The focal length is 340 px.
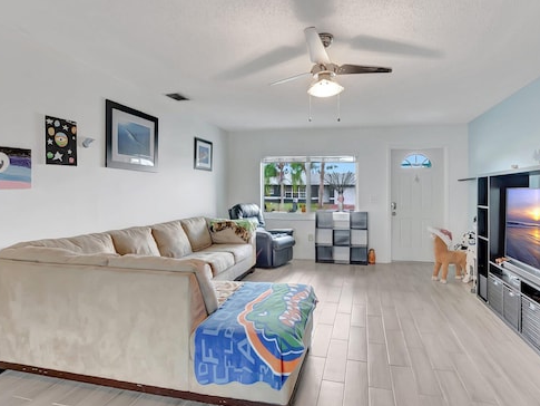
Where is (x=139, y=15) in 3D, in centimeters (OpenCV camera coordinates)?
(-84, -122, 226)

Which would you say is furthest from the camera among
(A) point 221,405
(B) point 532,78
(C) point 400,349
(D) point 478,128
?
(D) point 478,128

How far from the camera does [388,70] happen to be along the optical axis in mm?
2497

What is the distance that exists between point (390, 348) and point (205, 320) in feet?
5.05

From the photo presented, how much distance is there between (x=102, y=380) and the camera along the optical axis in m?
2.16

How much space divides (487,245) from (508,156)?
1.22 m

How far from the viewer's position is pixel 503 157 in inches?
161

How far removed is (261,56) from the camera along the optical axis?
113 inches

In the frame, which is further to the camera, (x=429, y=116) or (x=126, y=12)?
(x=429, y=116)

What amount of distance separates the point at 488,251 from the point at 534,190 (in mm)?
1057

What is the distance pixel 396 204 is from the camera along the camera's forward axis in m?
5.99

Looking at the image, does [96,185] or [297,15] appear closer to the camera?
[297,15]

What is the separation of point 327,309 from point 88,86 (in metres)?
3.18

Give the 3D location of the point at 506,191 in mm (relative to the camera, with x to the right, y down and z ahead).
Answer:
(2398, -119, 3331)

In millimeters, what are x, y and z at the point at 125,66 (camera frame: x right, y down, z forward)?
(-1335, -1268, 3235)

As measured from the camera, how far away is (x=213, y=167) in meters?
5.96

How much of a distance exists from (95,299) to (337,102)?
3.47m

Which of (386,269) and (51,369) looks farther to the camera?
(386,269)

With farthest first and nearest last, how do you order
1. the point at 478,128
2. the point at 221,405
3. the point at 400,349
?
the point at 478,128 > the point at 400,349 > the point at 221,405

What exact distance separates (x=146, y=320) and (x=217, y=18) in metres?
1.94

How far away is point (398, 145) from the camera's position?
585 cm

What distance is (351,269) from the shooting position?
5396mm

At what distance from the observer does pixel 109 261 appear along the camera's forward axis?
2147mm
